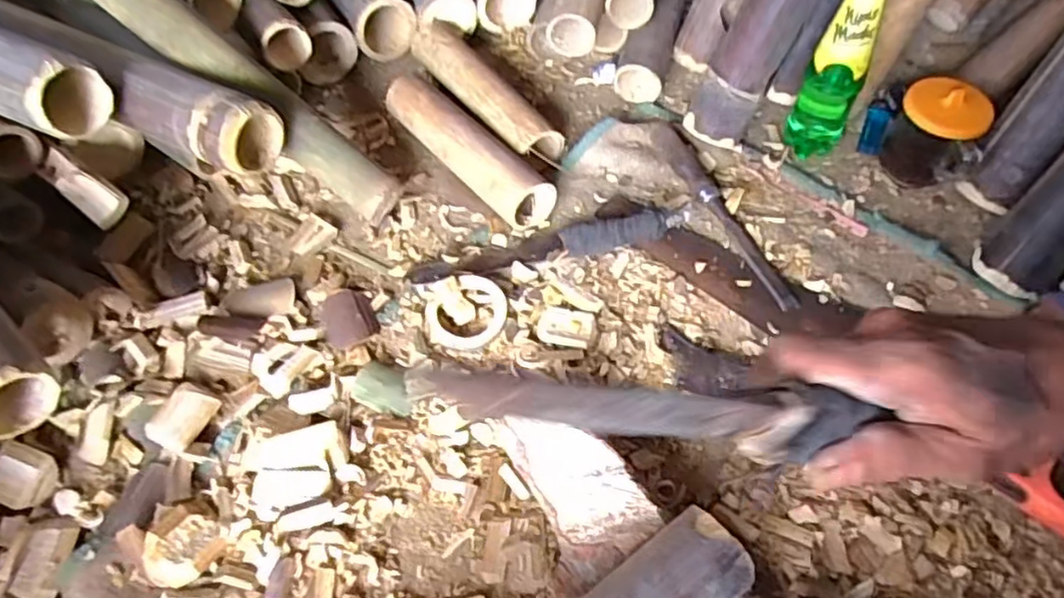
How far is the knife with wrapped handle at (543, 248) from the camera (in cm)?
65.0
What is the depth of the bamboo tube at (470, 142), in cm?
70.8
